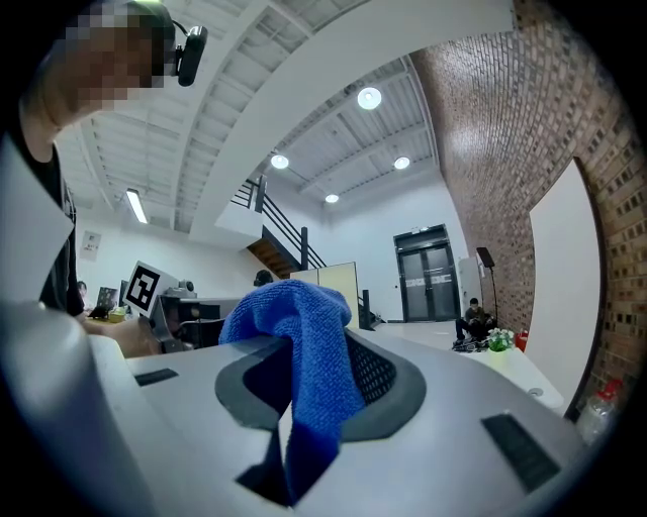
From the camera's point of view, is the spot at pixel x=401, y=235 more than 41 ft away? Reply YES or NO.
NO
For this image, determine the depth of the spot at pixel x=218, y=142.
4.4 ft
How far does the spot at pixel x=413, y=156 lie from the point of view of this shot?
15.5 ft
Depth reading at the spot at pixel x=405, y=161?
13.5 ft
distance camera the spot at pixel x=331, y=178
19.8 ft
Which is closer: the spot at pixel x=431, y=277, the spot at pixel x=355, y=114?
The spot at pixel x=355, y=114
